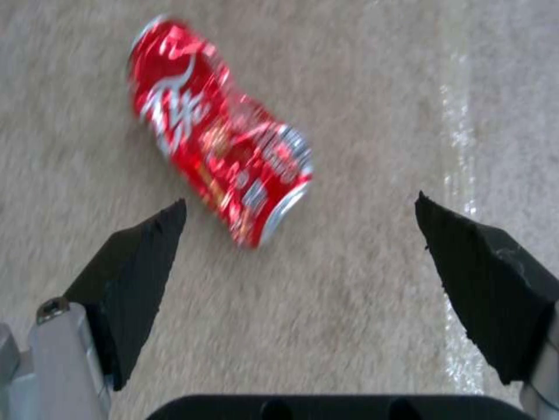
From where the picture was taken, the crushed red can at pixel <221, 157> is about 0.181 m away.
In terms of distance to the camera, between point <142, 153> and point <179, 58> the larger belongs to point <142, 153>.
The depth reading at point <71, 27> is 0.209 m.
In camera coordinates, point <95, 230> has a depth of 0.193 m.
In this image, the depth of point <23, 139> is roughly 0.189 m.
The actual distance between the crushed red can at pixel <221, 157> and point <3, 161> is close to 0.144 m.
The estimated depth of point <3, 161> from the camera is 0.185 m.
